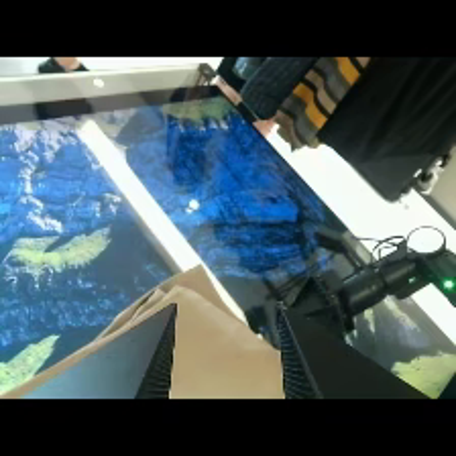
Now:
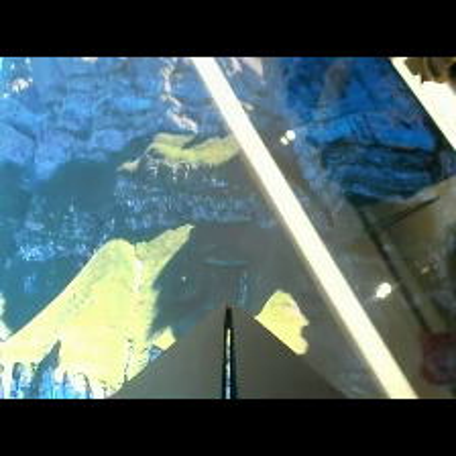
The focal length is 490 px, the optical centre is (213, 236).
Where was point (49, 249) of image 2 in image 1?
out of view
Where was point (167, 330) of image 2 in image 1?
out of view
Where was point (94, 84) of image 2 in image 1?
out of view
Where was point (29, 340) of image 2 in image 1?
out of view
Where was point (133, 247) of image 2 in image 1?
out of view
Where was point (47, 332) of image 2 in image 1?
out of view
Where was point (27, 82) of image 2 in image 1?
out of view
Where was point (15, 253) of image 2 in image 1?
out of view
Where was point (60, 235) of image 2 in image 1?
out of view
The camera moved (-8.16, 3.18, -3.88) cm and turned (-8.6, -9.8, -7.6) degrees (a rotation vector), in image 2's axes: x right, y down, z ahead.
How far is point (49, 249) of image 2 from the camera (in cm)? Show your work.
Same point in image 1: out of view, so can't triangulate
Estimated depth ≈ 67.7 cm
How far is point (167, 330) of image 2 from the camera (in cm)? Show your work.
Same point in image 1: out of view, so can't triangulate
Estimated depth ≈ 67.5 cm
